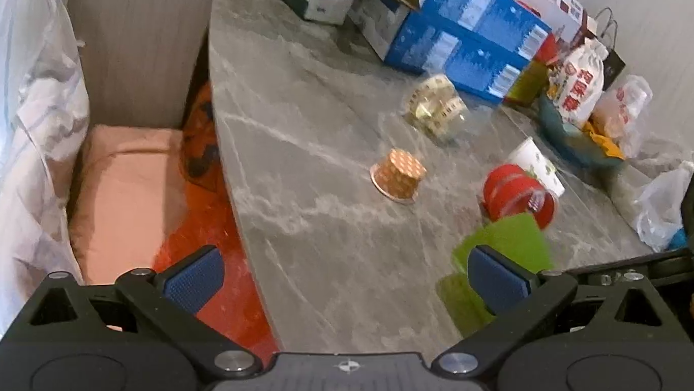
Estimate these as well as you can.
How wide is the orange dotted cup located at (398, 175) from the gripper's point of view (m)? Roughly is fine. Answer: The orange dotted cup located at (398, 175): about 0.05 m.
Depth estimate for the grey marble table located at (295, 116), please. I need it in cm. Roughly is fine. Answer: That's 38 cm.
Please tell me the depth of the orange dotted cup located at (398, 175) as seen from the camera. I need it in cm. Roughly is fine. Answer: Looks like 34 cm.
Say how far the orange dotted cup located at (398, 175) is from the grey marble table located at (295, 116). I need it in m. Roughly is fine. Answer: That's roughly 0.12 m.
